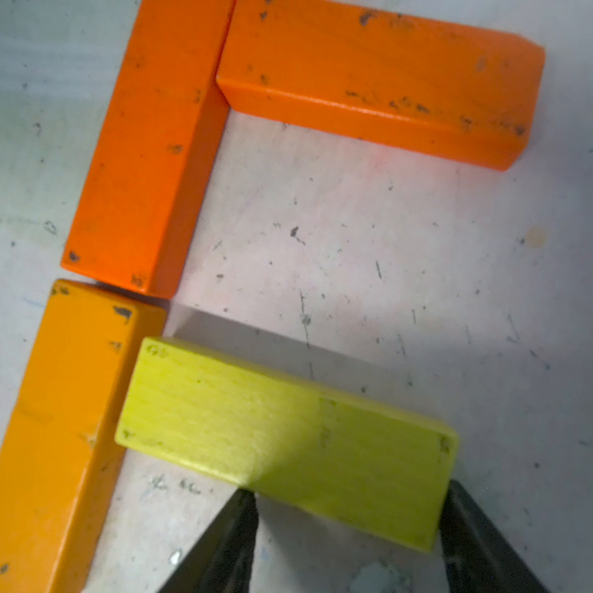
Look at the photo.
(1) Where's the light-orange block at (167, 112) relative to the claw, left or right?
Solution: left
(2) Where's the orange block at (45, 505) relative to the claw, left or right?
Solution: left
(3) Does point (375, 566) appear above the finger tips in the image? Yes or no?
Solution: No.
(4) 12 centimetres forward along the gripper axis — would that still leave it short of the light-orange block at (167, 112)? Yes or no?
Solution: No.
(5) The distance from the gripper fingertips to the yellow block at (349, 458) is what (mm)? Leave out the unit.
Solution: 17
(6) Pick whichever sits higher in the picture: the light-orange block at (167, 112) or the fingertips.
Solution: The light-orange block at (167, 112).
